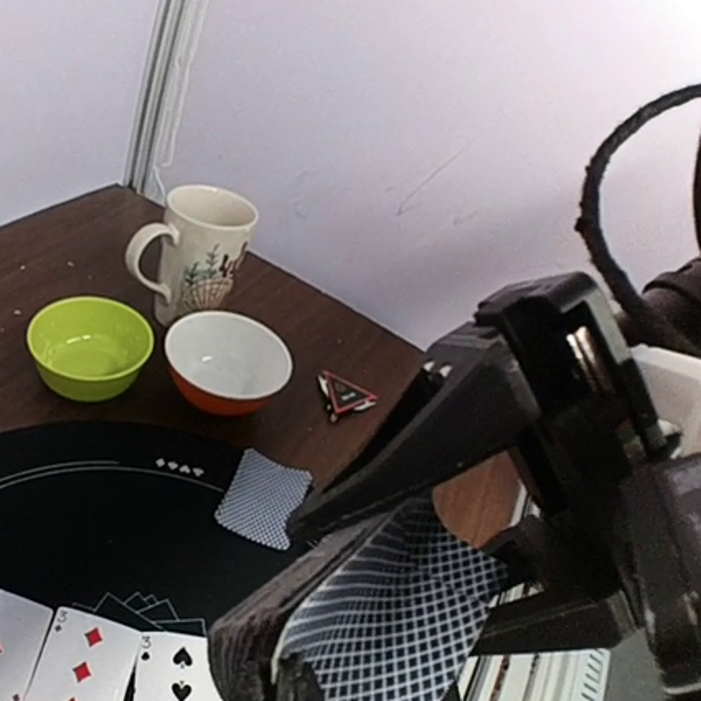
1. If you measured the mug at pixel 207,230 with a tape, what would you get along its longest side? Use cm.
15.2 centimetres
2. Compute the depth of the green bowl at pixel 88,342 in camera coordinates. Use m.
0.512 metres
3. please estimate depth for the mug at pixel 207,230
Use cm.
49.1 centimetres
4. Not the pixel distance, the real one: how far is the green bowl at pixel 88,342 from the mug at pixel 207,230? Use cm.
15.5 centimetres
